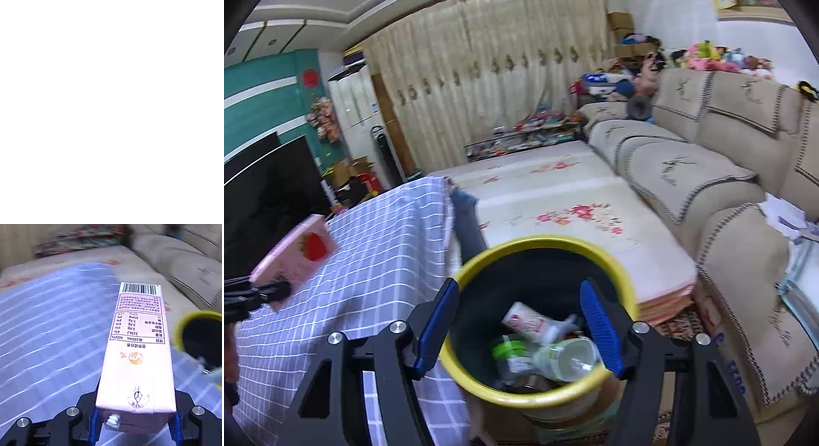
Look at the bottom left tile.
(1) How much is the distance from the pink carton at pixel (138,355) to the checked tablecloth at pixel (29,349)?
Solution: 0.212 metres
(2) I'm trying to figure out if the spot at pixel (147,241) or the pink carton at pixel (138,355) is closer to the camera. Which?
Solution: the pink carton at pixel (138,355)
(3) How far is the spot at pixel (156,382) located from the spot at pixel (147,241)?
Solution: 1.956 metres
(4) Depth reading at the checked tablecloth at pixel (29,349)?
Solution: 0.248 metres
